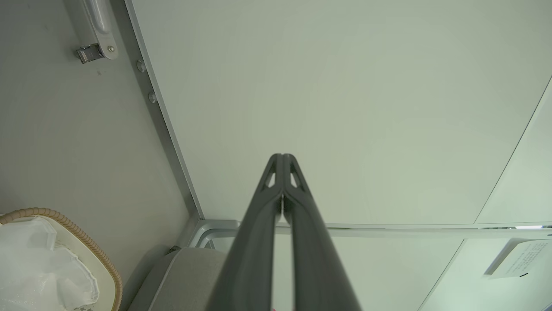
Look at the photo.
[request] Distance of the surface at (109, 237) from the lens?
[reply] approximately 50.8 centimeters
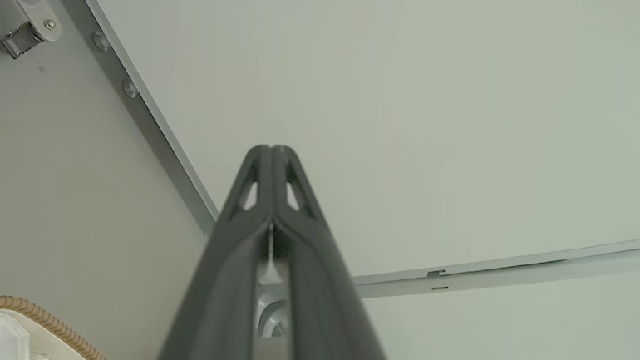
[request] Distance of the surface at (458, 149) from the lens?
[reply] approximately 71.3 centimeters
